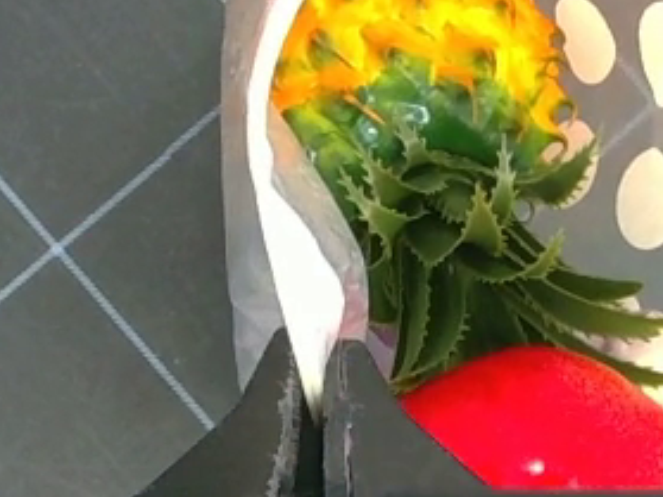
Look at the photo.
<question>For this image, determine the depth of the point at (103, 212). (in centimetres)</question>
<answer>approximately 34.8 centimetres</answer>
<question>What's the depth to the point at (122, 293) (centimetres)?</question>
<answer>approximately 34.7 centimetres</answer>
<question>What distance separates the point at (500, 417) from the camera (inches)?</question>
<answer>approximately 6.7 inches</answer>
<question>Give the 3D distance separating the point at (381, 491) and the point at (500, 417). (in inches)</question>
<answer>approximately 3.6 inches</answer>
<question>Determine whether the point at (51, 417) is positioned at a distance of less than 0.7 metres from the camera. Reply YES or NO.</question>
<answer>YES</answer>
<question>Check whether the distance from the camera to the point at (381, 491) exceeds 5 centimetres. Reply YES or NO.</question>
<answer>YES</answer>
